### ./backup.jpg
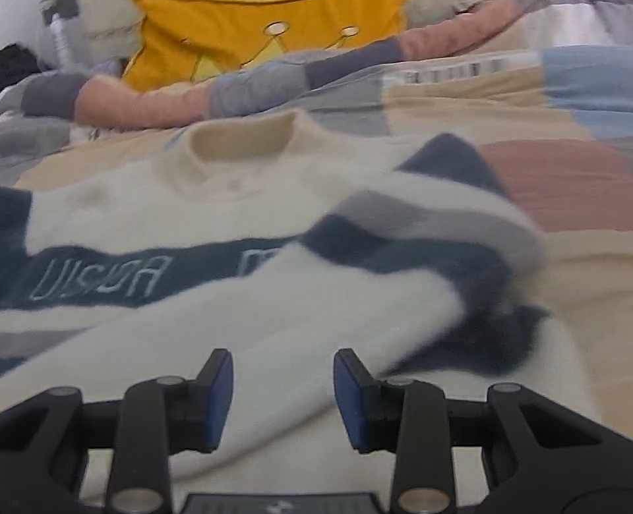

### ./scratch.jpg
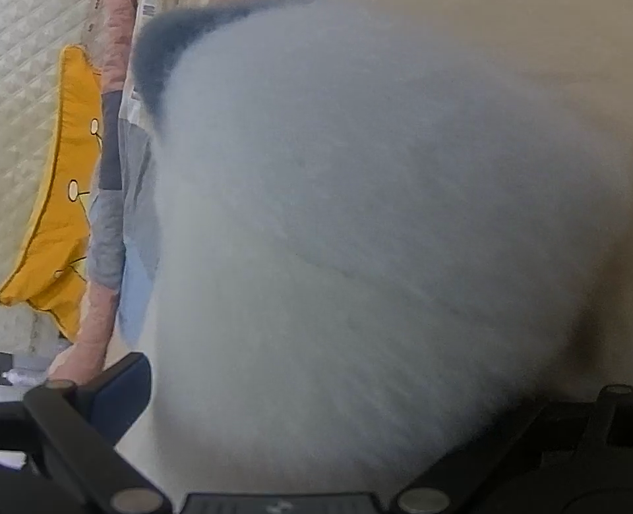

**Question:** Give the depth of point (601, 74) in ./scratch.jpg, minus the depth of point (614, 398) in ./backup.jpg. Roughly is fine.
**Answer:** -120 millimetres

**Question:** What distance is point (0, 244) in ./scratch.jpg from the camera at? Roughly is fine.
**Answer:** Approximately 1092 millimetres

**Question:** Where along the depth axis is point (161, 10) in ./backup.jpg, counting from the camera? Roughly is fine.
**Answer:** Approximately 979 millimetres

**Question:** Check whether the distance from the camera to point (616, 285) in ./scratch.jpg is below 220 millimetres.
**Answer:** Yes

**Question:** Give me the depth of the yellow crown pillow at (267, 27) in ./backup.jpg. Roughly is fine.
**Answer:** Approximately 952 millimetres

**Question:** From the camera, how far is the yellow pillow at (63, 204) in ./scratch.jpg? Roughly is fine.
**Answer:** Approximately 978 millimetres

